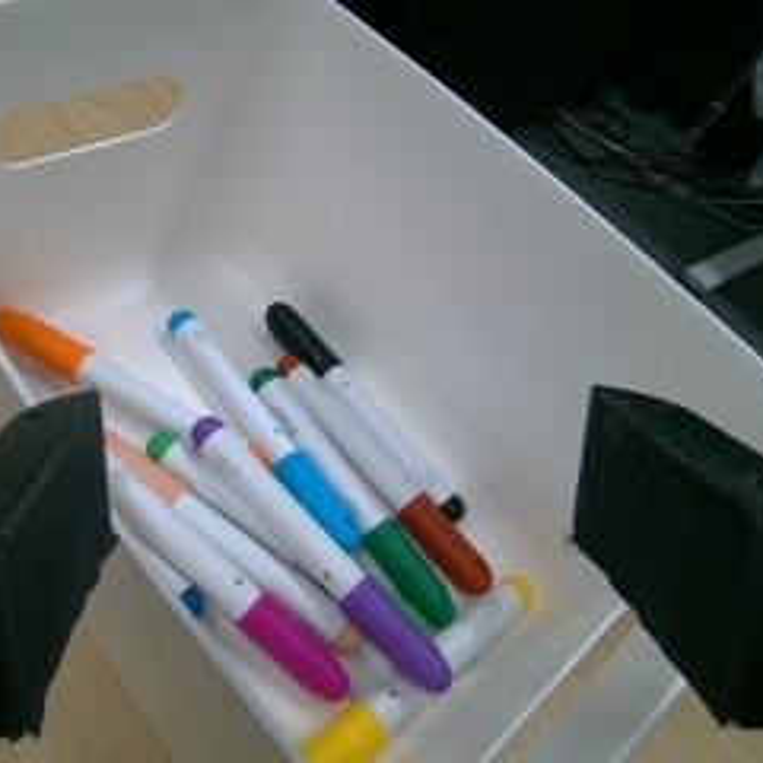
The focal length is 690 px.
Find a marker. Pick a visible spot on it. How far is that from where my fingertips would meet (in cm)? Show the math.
Where the fingertips would meet: pixel (339, 422), depth: about 11.2 cm
Marker: pixel (427, 526), depth: about 28.8 cm
Ahead = object depth - fingertip depth = 28.8 - 11.2 = 17.6 cm
Right of the fingertips: about 5.1 cm
Down from the fingertips: about 5.4 cm
Straight-line distance = sqrt(ahead^2 + right^2 + down^2) = sqrt(17.6^2 + 5.1^2 + 5.4^2) = 19.1 cm
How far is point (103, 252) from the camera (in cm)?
32.1
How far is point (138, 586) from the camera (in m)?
0.140
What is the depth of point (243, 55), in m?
0.284
